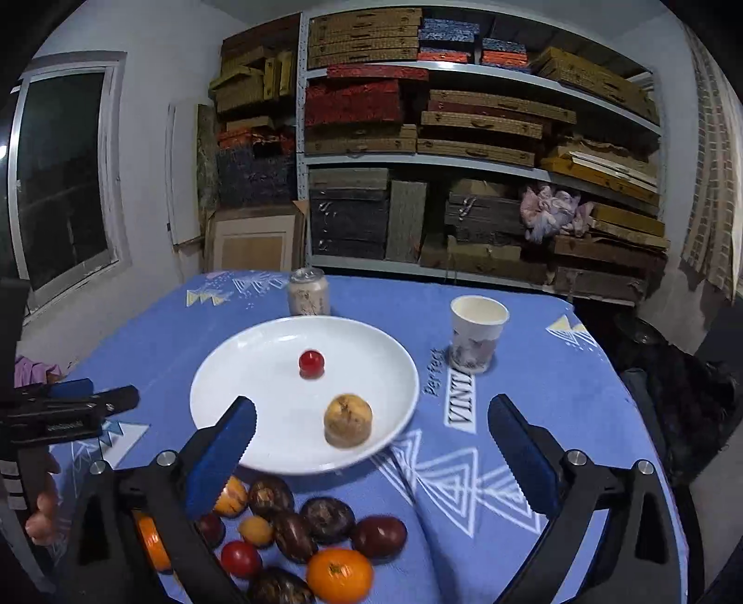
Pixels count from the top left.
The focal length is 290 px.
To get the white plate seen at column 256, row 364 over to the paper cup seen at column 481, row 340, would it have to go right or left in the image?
right
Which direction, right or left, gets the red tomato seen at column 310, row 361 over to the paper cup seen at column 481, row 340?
right
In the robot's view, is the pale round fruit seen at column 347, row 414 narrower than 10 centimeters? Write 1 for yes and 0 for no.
1
